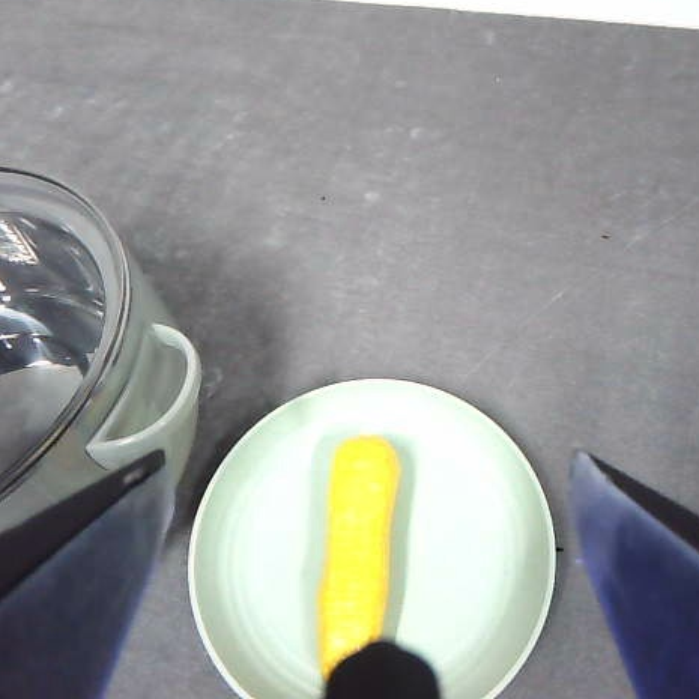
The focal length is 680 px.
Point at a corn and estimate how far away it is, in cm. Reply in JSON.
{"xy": [364, 480], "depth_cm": 37.7}
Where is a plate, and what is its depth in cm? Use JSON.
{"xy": [474, 544], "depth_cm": 38.9}
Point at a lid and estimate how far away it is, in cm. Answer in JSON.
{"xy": [3, 269], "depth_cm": 42.8}
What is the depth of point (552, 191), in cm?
54.8
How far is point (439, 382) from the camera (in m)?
0.457
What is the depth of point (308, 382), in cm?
46.5
